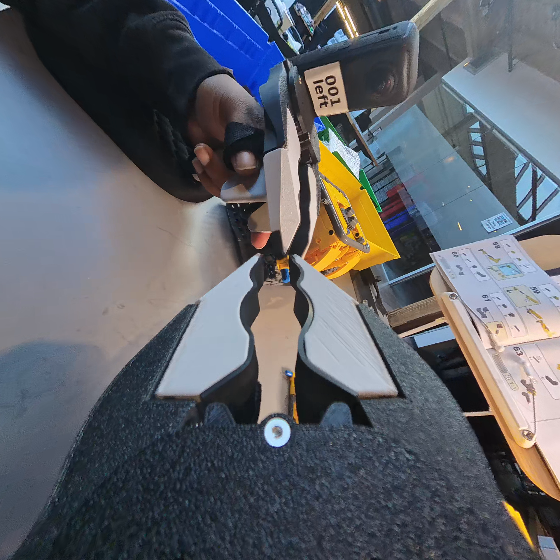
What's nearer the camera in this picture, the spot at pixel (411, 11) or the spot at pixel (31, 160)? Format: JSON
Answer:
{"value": "spot at pixel (31, 160)"}
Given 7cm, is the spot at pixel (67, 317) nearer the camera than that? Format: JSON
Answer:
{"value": false}
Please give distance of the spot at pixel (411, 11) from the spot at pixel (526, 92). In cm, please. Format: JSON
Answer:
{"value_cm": 286}
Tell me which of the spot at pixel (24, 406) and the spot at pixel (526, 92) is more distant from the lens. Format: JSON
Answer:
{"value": "spot at pixel (526, 92)"}
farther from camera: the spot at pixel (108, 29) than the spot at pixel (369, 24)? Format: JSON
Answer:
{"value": false}
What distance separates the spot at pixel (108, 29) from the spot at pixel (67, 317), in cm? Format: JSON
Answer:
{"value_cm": 23}
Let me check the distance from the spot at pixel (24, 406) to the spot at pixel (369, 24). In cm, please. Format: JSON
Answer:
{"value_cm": 739}
